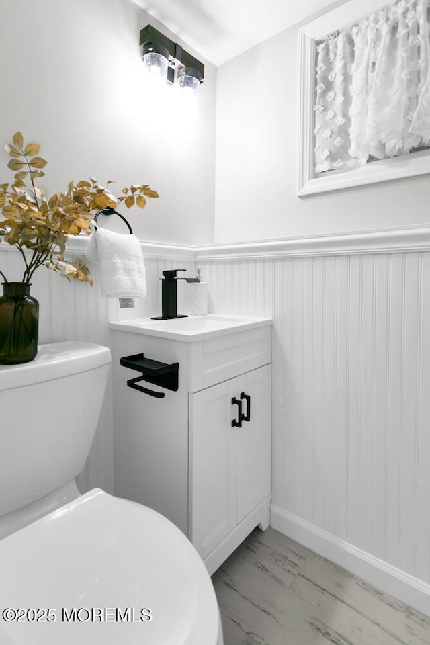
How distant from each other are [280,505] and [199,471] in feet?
1.79

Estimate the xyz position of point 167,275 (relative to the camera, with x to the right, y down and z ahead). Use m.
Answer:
(-0.19, -0.19, 1.41)

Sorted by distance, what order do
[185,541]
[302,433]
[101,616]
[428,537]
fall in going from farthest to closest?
[302,433]
[428,537]
[185,541]
[101,616]

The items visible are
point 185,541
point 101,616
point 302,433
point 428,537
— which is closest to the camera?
point 101,616

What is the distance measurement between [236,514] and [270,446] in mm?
292

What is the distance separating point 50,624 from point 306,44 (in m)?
1.88

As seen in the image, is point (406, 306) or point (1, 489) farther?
point (406, 306)

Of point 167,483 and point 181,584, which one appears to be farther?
point 167,483

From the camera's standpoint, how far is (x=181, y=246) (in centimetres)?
155

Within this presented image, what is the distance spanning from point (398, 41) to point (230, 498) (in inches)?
63.8

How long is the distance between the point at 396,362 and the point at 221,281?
0.77 metres

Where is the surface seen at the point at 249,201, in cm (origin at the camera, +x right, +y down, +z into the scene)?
(16, -55, 160)

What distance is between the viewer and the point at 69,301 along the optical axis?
46.3 inches

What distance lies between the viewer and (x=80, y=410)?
3.06ft

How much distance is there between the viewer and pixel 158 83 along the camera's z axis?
1445mm

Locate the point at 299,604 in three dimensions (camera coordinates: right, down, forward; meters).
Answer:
(0.26, 0.87, 1.09)

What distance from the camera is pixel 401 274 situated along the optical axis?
1.09m

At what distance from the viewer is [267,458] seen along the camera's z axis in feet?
4.62

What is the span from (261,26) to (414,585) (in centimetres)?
212

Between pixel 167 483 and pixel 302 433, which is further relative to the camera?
pixel 302 433

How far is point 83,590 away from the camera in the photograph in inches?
24.1

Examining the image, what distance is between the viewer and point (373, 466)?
1179mm

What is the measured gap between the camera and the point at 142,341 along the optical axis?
117 centimetres
